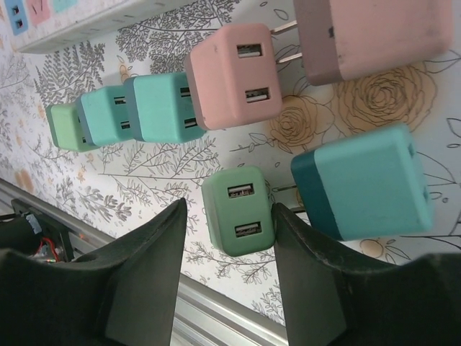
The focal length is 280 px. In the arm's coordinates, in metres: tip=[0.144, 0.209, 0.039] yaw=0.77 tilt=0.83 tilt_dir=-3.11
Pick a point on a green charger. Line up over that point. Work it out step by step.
Green charger: at (238, 210)
Spot straight below the gripper: (228, 208)
Gap right in the image ≈ 0.014 m
Gap up in the image ≈ 0.007 m
Image right, in the arm's axes = (cos(yaw), sin(yaw)) = (cos(0.77), sin(0.77)) = (0.718, 0.696)
Image up, in the arm's axes = (-sin(yaw), cos(yaw)) = (-0.696, 0.718)
Move = gap right * image right + gap up * image up = 0.014 * (0.718, 0.696) + 0.007 * (-0.696, 0.718) = (0.005, 0.015) m
New position = tip + move = (0.144, 0.209) + (0.005, 0.015) = (0.149, 0.224) m
Distance to move = sqrt(0.005^2 + 0.015^2) = 0.016 m
Already lined up (within 0.02 m)? 0.016 < 0.02, so yes
